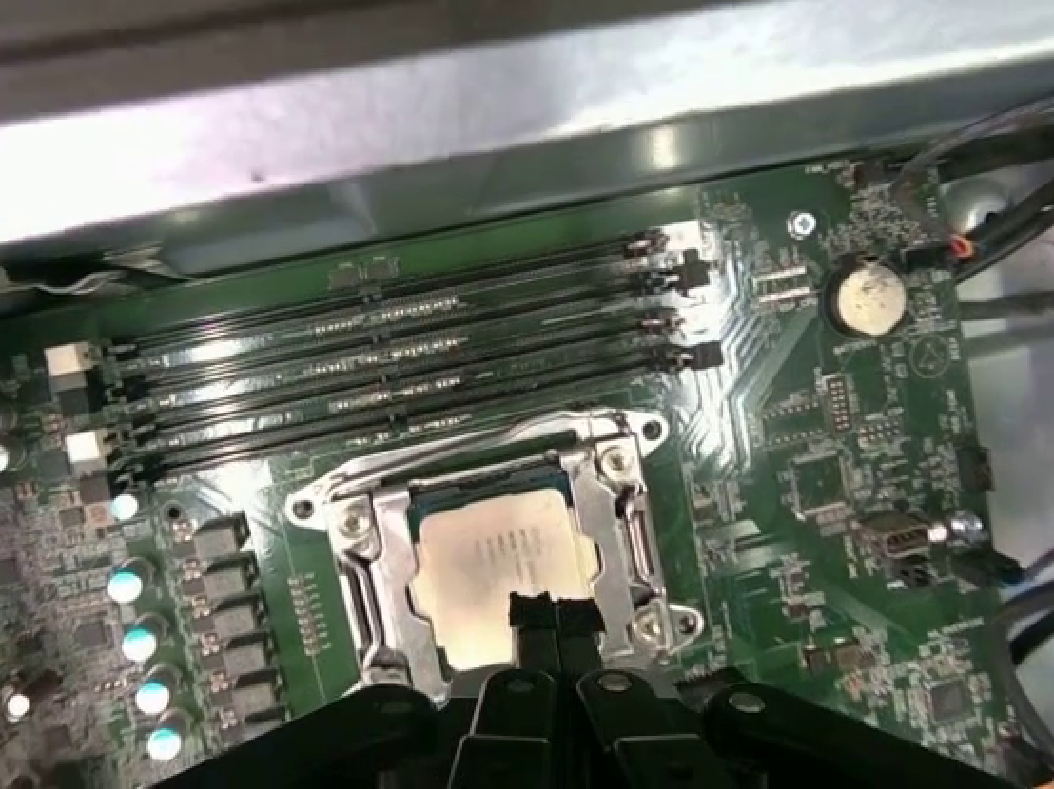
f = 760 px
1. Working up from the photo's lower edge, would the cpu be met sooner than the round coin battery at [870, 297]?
Yes.
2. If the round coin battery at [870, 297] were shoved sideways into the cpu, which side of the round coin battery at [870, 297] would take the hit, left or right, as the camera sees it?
Left.
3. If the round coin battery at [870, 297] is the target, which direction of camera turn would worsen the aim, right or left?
Left.
